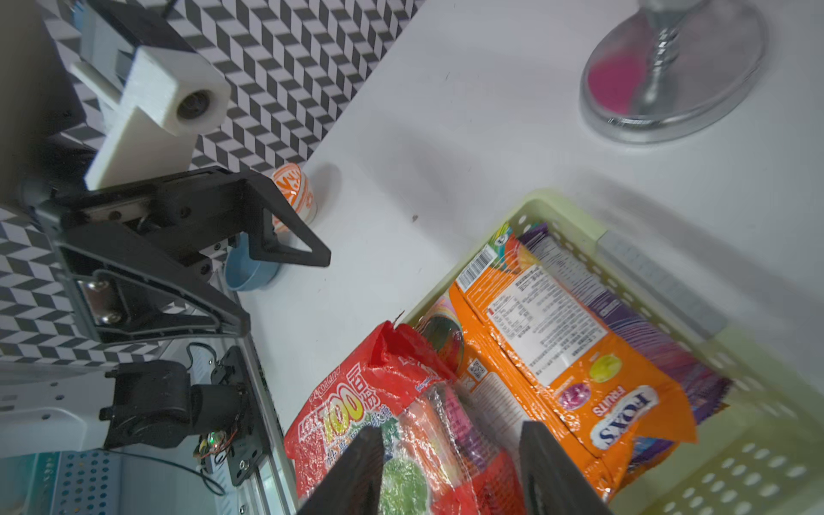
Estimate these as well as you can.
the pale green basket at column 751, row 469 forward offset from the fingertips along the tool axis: 37 millimetres
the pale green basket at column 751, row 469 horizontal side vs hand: right
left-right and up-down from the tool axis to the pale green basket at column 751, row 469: right 180 millimetres and down 81 millimetres
